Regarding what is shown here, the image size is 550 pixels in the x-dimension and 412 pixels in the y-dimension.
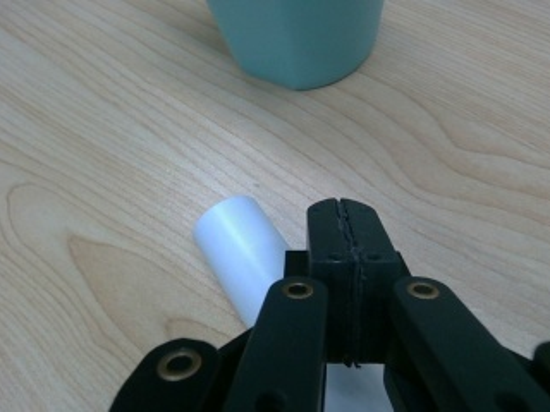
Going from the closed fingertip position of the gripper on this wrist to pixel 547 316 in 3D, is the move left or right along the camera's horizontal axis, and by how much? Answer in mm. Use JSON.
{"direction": "right", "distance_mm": 68}

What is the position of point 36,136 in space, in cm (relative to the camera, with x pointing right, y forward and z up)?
(-11.0, 18.3, 3.3)

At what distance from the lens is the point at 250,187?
151mm

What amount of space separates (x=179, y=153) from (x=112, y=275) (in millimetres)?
56

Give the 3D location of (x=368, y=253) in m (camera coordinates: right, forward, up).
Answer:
(0.020, 0.078, -0.010)

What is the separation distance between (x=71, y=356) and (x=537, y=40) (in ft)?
0.75

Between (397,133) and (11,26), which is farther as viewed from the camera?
(11,26)

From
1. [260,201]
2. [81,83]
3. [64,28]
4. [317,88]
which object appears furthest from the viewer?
[64,28]

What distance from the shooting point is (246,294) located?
118 mm

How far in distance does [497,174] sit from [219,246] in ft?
0.35

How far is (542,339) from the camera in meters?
0.11

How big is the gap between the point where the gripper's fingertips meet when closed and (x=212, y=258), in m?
0.04

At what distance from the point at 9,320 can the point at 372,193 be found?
14.0 cm

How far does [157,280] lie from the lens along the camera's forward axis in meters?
0.14

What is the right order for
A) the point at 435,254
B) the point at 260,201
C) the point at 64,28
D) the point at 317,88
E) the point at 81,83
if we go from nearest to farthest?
the point at 435,254, the point at 260,201, the point at 317,88, the point at 81,83, the point at 64,28

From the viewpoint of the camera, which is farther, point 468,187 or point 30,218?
point 30,218

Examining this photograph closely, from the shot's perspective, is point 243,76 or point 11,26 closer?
point 243,76

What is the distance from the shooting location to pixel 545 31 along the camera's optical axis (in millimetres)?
162

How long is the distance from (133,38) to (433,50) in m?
0.15

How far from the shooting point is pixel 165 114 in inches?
6.94

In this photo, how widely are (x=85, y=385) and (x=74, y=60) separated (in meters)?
0.16

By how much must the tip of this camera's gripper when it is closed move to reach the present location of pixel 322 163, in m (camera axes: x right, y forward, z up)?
(0.001, 0.039, 0.023)

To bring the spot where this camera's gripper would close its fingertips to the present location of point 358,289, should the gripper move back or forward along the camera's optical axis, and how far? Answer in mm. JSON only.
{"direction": "back", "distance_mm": 35}

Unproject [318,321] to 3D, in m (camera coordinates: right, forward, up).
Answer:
(0.007, 0.062, -0.019)

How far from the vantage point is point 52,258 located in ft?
0.50

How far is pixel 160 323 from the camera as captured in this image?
0.13m

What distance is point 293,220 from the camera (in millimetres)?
141
